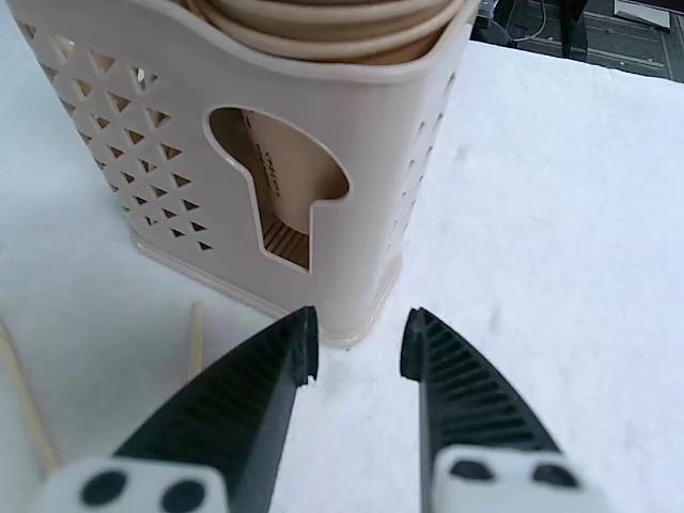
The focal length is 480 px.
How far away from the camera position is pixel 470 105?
1.149 ft

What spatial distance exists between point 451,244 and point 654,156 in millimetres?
173

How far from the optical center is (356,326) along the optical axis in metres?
0.234

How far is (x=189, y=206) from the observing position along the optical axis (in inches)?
7.98

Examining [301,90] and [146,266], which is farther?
[146,266]

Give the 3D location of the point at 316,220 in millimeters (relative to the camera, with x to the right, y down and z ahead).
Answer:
(-12, -12, 165)

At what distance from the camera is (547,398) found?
23.6 cm

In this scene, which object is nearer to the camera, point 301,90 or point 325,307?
point 301,90

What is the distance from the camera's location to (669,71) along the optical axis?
155.4 cm

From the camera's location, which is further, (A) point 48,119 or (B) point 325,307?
(A) point 48,119

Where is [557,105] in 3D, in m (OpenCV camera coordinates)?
(0.151, -0.112, 0.356)

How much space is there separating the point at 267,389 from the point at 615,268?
0.248m

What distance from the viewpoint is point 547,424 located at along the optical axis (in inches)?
8.99

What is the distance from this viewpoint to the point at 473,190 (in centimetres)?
30.6

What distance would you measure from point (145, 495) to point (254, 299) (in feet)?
0.583

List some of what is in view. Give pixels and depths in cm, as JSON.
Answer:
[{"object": "basket", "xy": [385, 160], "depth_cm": 13.6}]

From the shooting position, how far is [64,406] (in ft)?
0.709

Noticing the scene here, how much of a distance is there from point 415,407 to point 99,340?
0.507ft
